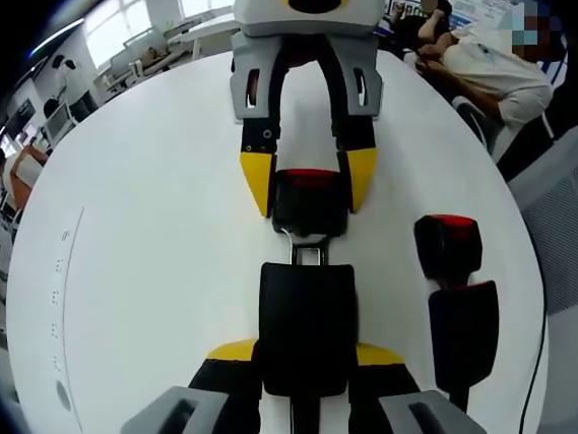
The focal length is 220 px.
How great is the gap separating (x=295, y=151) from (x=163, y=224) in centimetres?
13.7

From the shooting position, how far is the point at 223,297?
0.135 metres

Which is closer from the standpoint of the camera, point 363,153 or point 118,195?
point 363,153

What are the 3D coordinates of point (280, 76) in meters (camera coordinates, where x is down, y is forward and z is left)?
(-0.102, 0.132, 0.007)

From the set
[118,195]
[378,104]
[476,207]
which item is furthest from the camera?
[118,195]

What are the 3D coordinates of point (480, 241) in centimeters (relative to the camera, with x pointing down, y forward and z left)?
(1.3, 11.1, -14.0)

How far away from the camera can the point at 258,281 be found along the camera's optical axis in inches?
5.50

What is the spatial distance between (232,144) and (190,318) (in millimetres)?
167

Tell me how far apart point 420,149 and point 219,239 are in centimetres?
22.2

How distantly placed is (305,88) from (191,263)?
266 millimetres

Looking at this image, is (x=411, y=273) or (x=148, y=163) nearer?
(x=411, y=273)

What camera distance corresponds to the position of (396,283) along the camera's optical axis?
0.435 ft

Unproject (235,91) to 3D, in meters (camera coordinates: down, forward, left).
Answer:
(-0.085, 0.125, 0.037)

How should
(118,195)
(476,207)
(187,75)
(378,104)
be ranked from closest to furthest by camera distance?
(378,104), (476,207), (118,195), (187,75)

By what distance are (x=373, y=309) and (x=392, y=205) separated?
87 mm

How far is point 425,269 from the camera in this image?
12.6 centimetres

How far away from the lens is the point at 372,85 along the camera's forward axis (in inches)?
4.61

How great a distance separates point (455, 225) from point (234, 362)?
157mm

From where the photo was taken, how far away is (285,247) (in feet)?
0.496

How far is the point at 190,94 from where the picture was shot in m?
0.300

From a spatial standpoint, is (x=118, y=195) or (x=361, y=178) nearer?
(x=361, y=178)

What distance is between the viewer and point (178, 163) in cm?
20.5

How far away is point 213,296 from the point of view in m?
0.136
